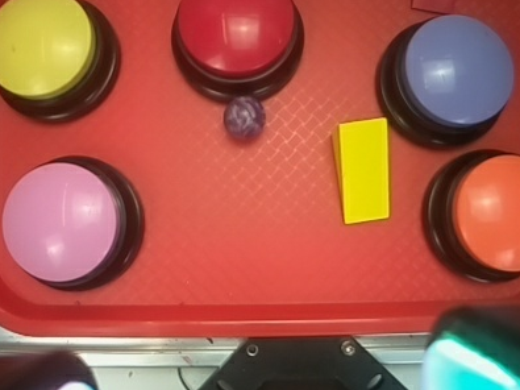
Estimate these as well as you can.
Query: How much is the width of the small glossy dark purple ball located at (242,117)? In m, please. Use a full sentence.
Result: The real-world width of the small glossy dark purple ball located at (242,117) is close to 0.025 m.
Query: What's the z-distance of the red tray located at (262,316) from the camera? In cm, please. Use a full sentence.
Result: The distance between the lens and the red tray located at (262,316) is 26.9 cm.
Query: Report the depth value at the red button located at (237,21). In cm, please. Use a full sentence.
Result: The red button located at (237,21) appears at a camera distance of 25.2 cm.
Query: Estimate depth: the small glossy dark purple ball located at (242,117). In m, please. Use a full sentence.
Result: The depth of the small glossy dark purple ball located at (242,117) is 0.262 m.
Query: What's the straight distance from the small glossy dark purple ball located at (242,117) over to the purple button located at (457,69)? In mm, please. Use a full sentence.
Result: In the real scene, the small glossy dark purple ball located at (242,117) and the purple button located at (457,69) are separated by 131 mm, point to point.
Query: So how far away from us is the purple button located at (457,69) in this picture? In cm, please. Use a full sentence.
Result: Relative to the camera, the purple button located at (457,69) sits at a depth of 25.3 cm.
